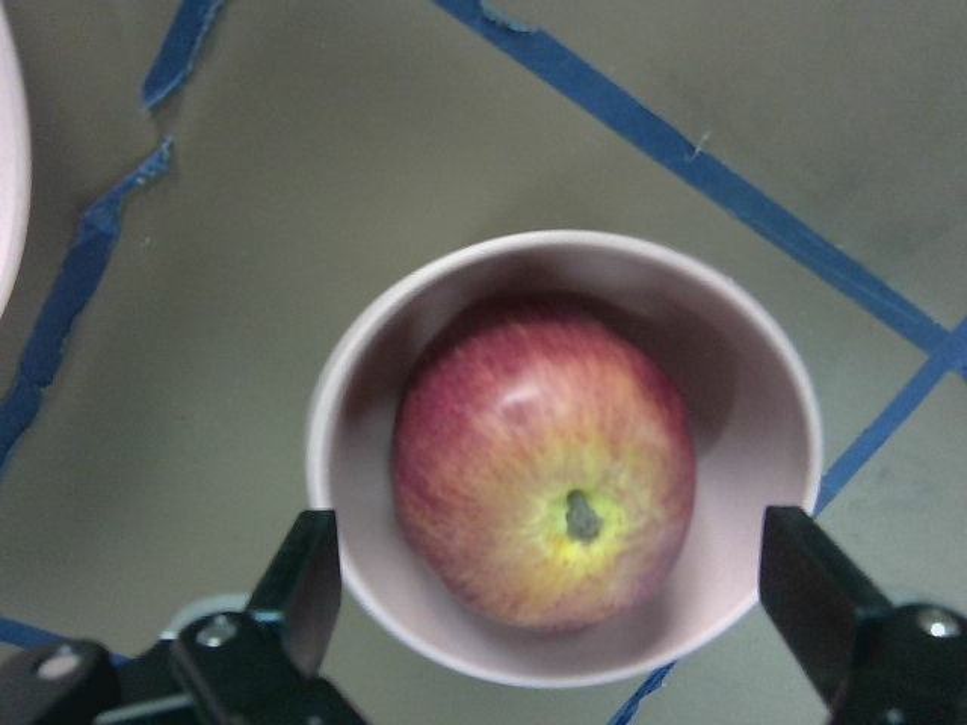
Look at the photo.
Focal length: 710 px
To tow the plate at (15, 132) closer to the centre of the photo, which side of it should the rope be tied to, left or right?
right

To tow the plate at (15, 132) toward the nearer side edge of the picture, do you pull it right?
no

